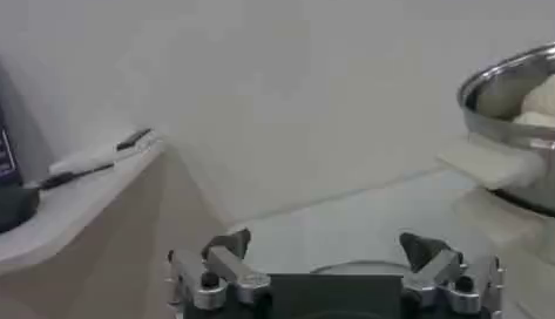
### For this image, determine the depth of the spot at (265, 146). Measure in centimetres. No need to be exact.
73

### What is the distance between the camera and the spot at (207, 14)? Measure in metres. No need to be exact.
0.65

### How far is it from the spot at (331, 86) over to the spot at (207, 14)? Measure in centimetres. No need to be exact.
24

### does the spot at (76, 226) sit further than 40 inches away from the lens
No

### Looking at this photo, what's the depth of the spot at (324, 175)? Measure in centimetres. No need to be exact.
74

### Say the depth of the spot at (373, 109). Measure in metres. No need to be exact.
0.68

